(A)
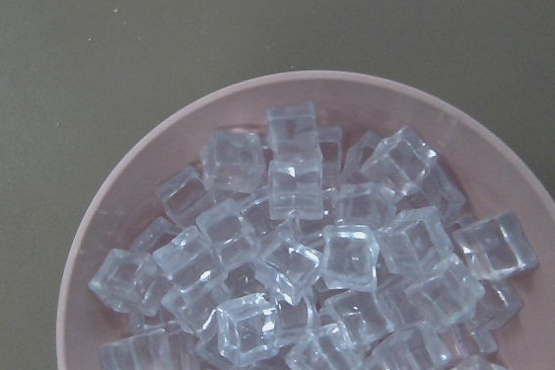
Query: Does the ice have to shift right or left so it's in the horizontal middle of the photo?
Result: left
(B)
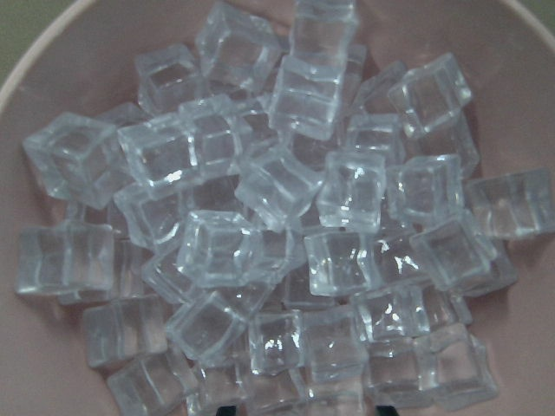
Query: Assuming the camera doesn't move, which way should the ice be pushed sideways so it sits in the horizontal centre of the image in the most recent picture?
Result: right
